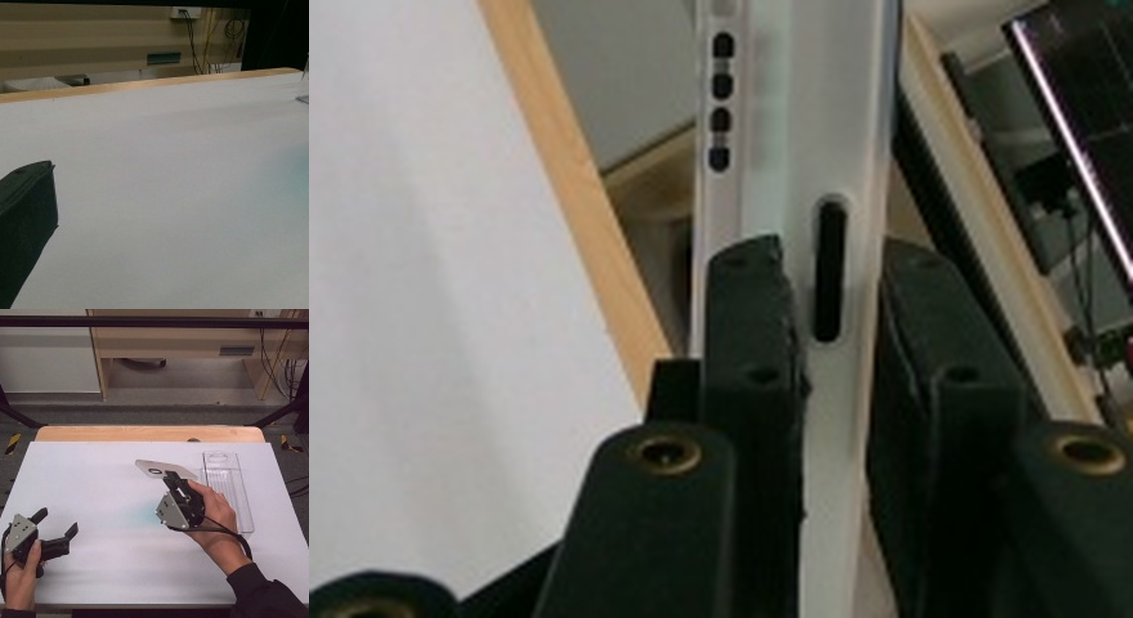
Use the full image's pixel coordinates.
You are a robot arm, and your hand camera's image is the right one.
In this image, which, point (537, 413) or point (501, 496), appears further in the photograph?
point (537, 413)

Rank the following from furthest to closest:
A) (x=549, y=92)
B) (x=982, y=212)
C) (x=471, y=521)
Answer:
(x=982, y=212)
(x=549, y=92)
(x=471, y=521)

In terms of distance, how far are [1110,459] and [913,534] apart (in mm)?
20

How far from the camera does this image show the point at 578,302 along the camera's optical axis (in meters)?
0.422

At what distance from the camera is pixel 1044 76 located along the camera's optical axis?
5.531 ft

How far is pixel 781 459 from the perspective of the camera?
7.8 cm

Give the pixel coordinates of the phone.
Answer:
[792, 14]

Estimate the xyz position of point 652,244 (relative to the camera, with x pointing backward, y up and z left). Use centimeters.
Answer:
(-195.2, 14.1, 14.6)

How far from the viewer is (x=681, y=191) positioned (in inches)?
71.48

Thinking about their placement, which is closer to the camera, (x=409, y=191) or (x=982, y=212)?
(x=409, y=191)

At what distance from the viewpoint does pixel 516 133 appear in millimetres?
431

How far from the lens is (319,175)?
30.6 cm

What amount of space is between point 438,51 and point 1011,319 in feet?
3.623

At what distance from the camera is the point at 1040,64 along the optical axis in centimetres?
168.7

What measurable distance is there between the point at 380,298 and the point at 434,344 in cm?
2.6

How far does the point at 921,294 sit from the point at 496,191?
332mm

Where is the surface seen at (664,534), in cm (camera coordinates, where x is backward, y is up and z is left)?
(-6.2, -1.5, 0.4)

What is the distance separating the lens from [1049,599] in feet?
0.209
